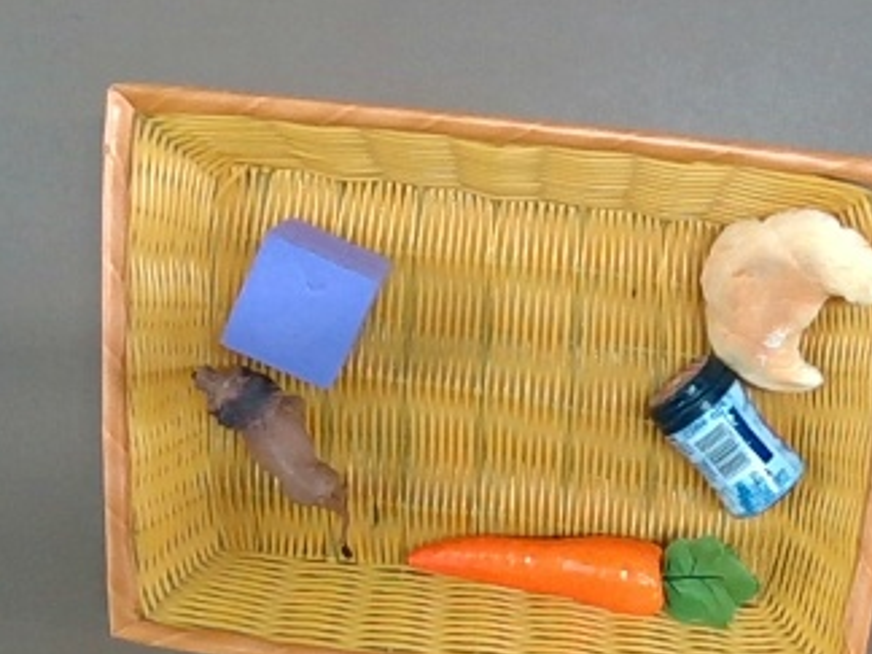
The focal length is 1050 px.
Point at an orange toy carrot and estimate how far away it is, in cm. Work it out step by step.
Pixel: (590, 569)
Edge pixels: (435, 543), (663, 582)
Size in pixels = sqrt((663 - 435)^2 + (582 - 543)^2) = 231 px
Physical size ≈ 12.8 cm
Depth = focal length * physical size / size in pixels = 1050 * 12.8 / 231 = 58.2 cm
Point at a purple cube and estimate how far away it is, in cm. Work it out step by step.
Pixel: (310, 292)
Edge pixels: (276, 366), (333, 238)
Size in pixels = sqrt((333 - 276)^2 + (366 - 238)^2) = 140 px
Physical size ≈ 7.0 cm
Depth = focal length * physical size / size in pixels = 1050 * 7.0 / 140 = 52.5 cm
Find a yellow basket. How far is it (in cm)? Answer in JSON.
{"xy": [536, 310], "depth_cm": 57.0}
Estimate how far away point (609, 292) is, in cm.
56.8
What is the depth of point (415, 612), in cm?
56.6
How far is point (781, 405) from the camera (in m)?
0.56
